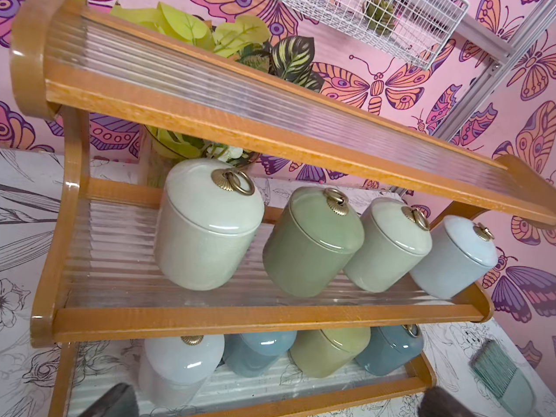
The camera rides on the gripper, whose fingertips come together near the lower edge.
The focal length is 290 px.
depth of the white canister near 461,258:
330 millimetres
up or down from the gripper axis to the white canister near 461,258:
down
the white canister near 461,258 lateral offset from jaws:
right by 205 millimetres
